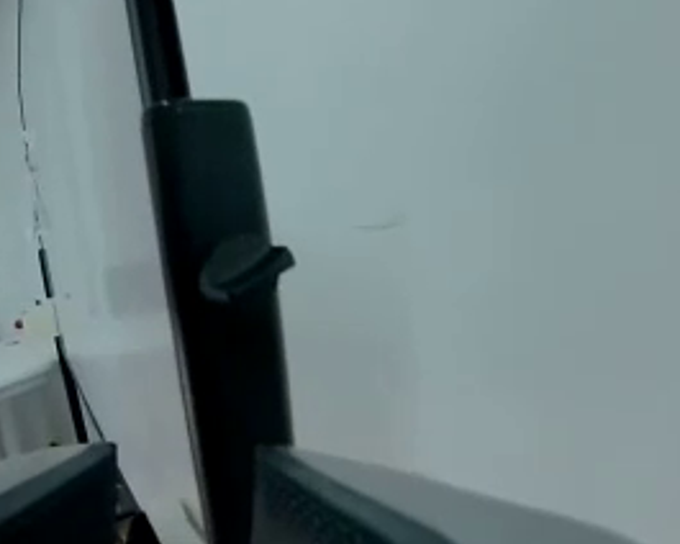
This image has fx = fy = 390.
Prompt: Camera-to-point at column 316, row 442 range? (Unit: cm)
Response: 110.2

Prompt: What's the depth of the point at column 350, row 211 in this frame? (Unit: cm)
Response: 96.7

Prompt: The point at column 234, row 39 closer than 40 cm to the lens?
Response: No.

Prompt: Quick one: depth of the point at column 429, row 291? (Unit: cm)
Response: 94.8

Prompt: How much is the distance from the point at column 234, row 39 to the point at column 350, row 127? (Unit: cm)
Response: 41.2

